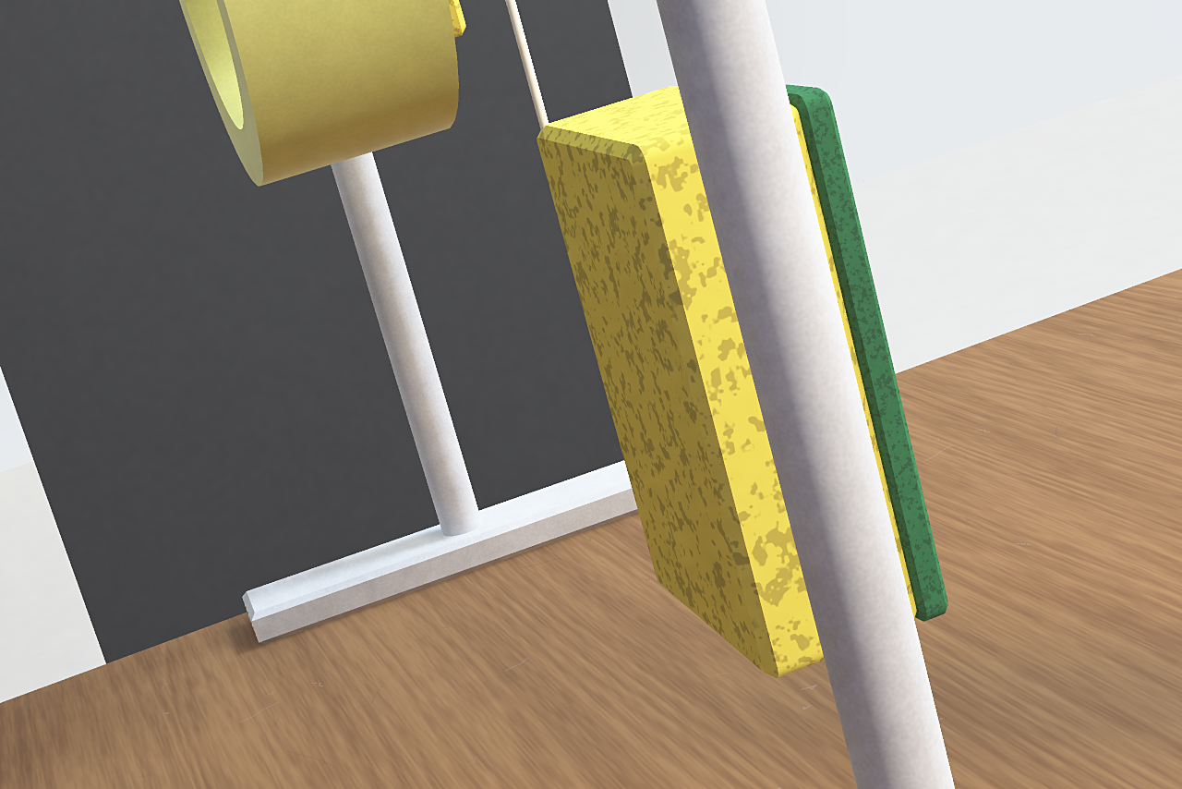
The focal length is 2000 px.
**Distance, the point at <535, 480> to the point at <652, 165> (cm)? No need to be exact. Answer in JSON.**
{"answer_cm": 123}

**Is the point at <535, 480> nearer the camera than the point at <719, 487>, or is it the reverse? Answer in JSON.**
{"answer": "point at <719, 487>"}

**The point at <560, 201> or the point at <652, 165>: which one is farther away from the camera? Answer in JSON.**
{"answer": "point at <560, 201>"}

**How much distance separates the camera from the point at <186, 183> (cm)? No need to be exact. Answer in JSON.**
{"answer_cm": 144}

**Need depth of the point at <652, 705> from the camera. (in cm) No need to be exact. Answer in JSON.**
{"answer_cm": 55}

